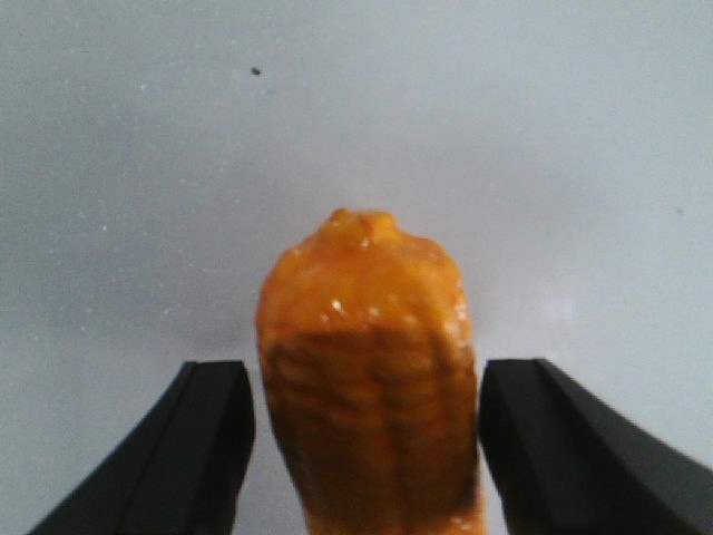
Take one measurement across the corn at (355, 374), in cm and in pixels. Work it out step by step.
True span ~ 3.9 cm
Edges: (263, 378), (472, 369)
Span in pixels = sqrt((472 - 263)**2 + (378 - 369)**2) = 209 px
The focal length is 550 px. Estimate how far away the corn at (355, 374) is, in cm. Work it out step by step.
Depth = focal length * true span / span in pixels = 550 * 3.9 / 209 = 10.3 cm
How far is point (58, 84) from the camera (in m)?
0.121
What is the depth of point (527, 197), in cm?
13.3
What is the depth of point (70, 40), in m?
0.119
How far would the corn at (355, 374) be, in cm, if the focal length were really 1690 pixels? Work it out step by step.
Depth = focal length * true span / span in pixels = 1690 * 3.9 / 209 = 31.5 cm
